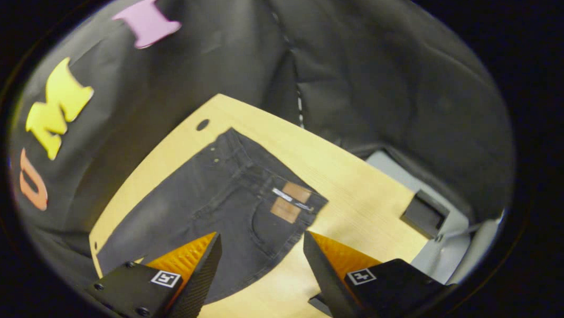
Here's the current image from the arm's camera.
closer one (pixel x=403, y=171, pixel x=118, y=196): Pixel x=118, y=196.
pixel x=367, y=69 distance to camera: 56.7 cm.
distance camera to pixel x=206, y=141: 42.8 cm.
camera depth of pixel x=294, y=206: 22.9 cm.
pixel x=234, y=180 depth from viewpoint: 27.5 cm.
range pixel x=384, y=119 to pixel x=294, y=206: 80.2 cm.
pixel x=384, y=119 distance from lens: 75.3 cm.
